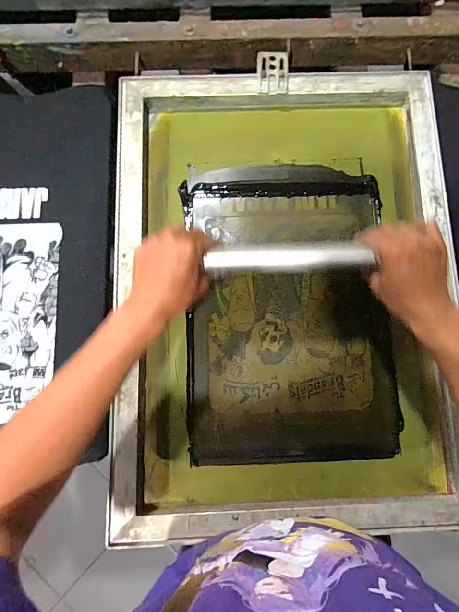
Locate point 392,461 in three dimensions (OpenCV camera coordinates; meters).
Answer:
(0.243, 0.231, 0.470)

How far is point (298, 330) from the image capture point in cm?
52.2

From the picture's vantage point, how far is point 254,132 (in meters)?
0.611

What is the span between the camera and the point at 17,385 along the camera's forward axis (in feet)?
1.777

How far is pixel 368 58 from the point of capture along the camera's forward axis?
622 millimetres

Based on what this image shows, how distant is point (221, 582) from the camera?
265 millimetres

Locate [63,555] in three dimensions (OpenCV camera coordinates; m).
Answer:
(-0.612, 0.934, 1.282)

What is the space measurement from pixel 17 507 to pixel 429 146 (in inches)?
27.97

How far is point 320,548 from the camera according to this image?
31.4 cm

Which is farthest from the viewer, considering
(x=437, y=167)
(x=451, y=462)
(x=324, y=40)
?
(x=324, y=40)

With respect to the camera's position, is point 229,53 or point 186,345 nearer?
point 186,345

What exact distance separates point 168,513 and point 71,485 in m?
1.149

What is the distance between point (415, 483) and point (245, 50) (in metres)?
0.754

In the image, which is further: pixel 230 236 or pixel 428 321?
pixel 230 236

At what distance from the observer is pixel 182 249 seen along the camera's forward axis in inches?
15.08

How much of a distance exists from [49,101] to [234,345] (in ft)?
1.924

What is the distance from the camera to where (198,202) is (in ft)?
1.914

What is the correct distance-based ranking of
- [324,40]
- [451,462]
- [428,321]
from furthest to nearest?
[324,40] > [451,462] > [428,321]

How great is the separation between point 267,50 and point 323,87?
11.8 centimetres

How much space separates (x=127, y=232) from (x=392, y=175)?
1.471ft

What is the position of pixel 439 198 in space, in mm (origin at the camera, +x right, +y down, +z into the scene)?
(338, -172, 525)

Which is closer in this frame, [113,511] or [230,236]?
[113,511]

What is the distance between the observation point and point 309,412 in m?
0.498
